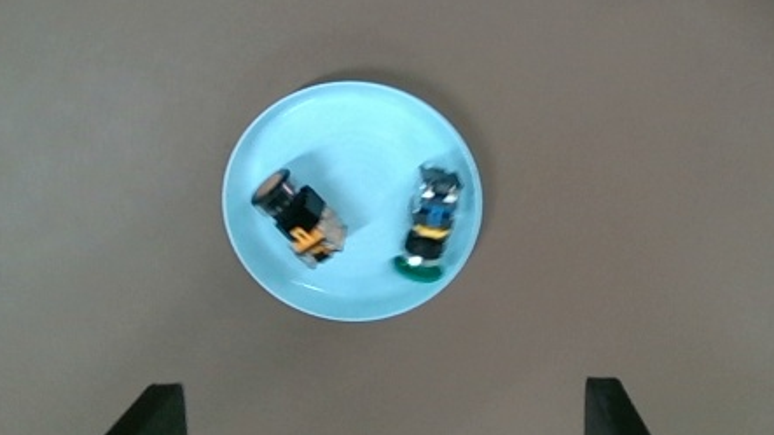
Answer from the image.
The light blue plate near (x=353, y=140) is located 13.0 in from the end effector's fingertips.
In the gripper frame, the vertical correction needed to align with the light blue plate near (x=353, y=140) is 1.3 in up.
